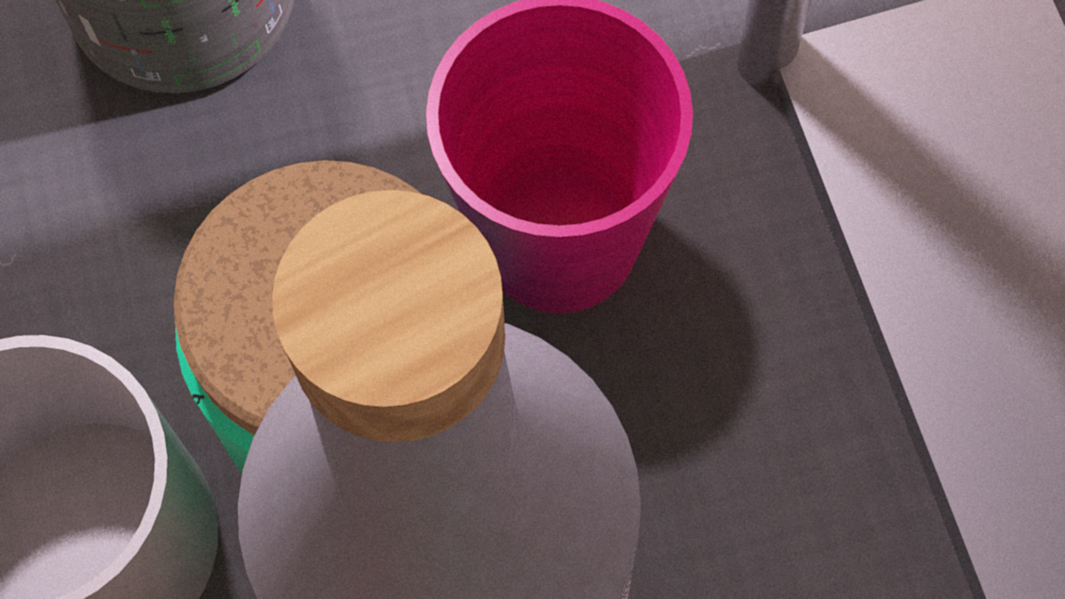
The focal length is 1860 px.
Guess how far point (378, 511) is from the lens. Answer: approximately 29 cm
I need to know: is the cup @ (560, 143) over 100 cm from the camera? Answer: nope
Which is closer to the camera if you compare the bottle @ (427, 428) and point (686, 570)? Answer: the bottle @ (427, 428)
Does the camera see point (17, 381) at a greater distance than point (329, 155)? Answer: nope
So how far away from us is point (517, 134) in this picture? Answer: approximately 55 cm
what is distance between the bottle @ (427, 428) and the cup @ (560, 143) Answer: approximately 32 cm
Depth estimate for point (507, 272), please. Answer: approximately 53 cm
